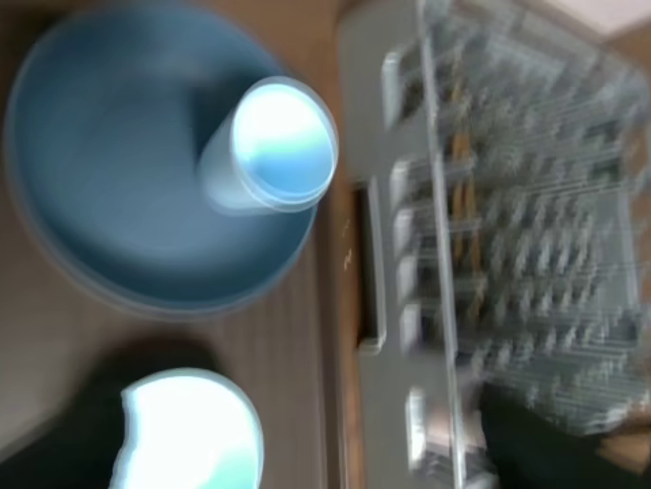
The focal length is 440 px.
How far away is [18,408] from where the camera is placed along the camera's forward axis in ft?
0.81

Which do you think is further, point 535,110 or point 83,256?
point 535,110

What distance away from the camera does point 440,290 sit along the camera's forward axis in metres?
0.35

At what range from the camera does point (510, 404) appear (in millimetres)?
81

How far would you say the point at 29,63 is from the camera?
0.22 meters

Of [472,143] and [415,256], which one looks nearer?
[415,256]

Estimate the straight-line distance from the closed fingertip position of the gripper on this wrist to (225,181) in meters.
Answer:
0.21

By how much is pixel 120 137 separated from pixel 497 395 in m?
0.29

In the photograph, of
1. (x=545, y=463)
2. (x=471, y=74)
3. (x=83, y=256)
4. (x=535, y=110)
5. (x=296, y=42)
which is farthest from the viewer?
(x=535, y=110)

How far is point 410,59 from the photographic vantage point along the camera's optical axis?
370 mm

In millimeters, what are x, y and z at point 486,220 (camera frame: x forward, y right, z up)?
(519, 184, 27)

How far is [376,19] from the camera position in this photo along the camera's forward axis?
1.301 ft

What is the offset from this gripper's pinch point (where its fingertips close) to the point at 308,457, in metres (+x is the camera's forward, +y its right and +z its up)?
(0.272, -0.008, -0.144)

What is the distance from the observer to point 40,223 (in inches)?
8.85

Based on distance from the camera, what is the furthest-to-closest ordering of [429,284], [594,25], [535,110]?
[594,25]
[535,110]
[429,284]

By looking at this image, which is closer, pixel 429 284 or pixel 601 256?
pixel 429 284

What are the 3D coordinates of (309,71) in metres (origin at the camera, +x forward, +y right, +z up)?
(0.406, -0.015, 0.160)

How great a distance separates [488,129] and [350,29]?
0.701 feet

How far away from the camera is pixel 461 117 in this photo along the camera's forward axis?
49.0cm

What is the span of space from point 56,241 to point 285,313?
0.610 ft

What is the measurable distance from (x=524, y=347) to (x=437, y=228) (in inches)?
11.21

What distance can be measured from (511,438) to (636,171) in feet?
2.37

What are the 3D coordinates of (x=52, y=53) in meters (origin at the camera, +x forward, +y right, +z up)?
(0.238, -0.154, 0.108)

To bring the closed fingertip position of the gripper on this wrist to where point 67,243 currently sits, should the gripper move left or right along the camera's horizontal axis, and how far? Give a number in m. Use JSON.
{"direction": "left", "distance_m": 0.142}

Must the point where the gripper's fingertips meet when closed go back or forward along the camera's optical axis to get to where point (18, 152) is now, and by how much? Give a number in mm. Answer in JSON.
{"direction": "forward", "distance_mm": 129}

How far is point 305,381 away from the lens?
37.2 cm

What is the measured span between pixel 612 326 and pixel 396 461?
0.47 m
